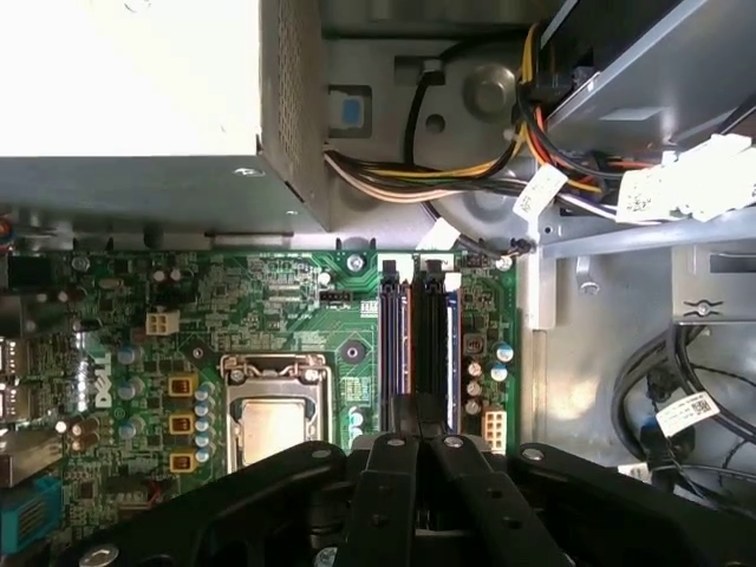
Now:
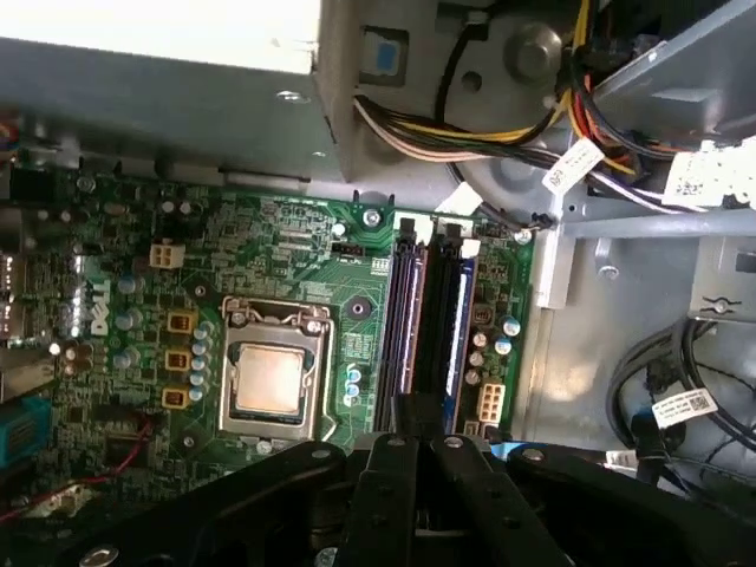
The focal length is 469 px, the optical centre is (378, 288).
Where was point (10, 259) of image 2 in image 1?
[13, 343]
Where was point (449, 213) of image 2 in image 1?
[430, 249]
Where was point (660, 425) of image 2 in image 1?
[666, 434]
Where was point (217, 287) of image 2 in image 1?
[214, 347]
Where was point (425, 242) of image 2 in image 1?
[409, 281]
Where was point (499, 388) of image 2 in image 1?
[500, 414]
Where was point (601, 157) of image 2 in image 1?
[565, 180]
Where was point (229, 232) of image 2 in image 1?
[220, 292]
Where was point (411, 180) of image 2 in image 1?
[390, 222]
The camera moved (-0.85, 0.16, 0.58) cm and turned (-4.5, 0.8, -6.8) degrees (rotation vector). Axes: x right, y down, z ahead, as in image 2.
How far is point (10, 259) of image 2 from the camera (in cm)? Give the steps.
Same point in image 1: (13, 343)
Lens distortion: small
Corrected for the turn = (13, 343) rotated by (4.5, -0.8, 6.8) degrees = (2, 262)
Disparity in x = 2 - 10 = -8 px, too small to triangulate
Depth ~ 21.2 cm
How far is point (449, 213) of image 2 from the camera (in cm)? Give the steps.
Same point in image 1: (430, 249)
Lens distortion: small
Corrected for the turn = (430, 249) rotated by (4.5, -0.8, 6.8) degrees = (430, 218)
Disparity in x = 430 - 449 = -19 px
Pixels from centre = 430 - 378 = 52 px
Depth = (focal length * move right - pixels from centre * move ahead) / disparity = (469 * (-0.85) - 52 * 0.58) / (-19) = (-398.65 - 30.16) / (-19) = -428.81 / (-19) = 22.6 cm
